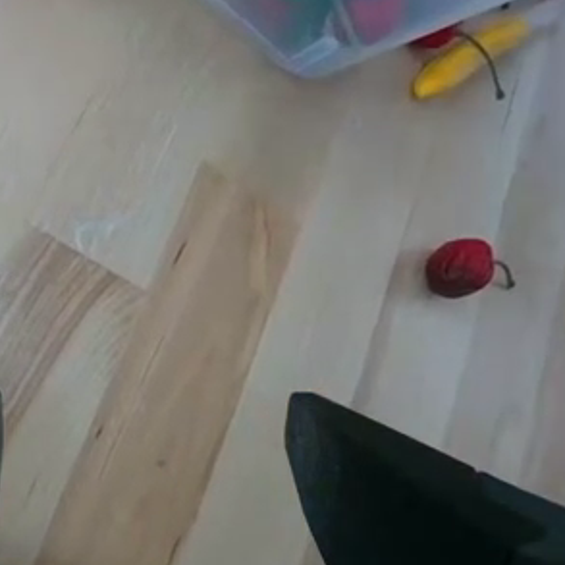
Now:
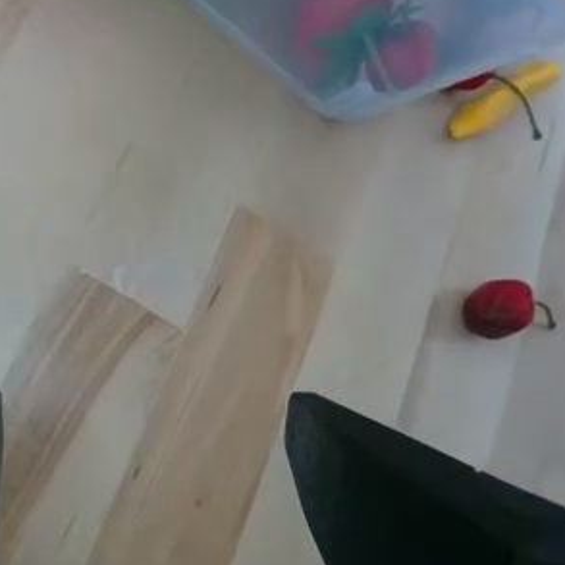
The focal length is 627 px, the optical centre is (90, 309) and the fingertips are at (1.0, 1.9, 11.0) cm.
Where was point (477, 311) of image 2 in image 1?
[439, 271]
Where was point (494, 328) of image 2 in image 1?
[455, 288]
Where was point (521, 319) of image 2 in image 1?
[481, 278]
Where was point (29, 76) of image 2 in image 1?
out of view
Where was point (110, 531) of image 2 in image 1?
[72, 492]
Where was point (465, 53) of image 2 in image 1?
[430, 5]
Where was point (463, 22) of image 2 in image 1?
out of view
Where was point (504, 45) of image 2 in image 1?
out of view
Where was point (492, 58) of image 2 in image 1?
[456, 11]
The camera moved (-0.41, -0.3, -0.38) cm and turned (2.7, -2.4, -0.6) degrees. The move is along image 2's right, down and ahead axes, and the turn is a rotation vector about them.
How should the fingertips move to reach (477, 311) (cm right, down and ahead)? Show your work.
Same point in image 1: (439, 271)
Lens distortion: small
Without the rotation = (439, 271) rotated by (-2.7, 2.4, 0.6) degrees = (474, 304)
Parallax in y = 304 - 311 = -7 px, too small to triangulate
Depth ≈ 22.8 cm
Right of the camera ≈ 14.3 cm
Down from the camera ≈ 0.1 cm
From the fingertips = (right, down, depth) - fingertips = (14.3, 0.1, 22.8) - (1.0, 1.9, 11.0) = (13.3, -1.8, 11.8) cm
Between the fingers? no
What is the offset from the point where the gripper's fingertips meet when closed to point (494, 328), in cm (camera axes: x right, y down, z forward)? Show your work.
Same point in image 1: (455, 288)
Lens distortion: small
Without the rotation = (455, 288) rotated by (-2.7, 2.4, 0.6) degrees = (491, 321)
Parallax in y = 321 - 328 = -7 px, too small to triangulate
Depth ≈ 22.6 cm
Right of the camera ≈ 14.8 cm
Down from the camera ≈ 0.7 cm
From the fingertips = (right, down, depth) - fingertips = (14.8, 0.7, 22.6) - (1.0, 1.9, 11.0) = (13.8, -1.2, 11.6) cm
Between the fingers? no
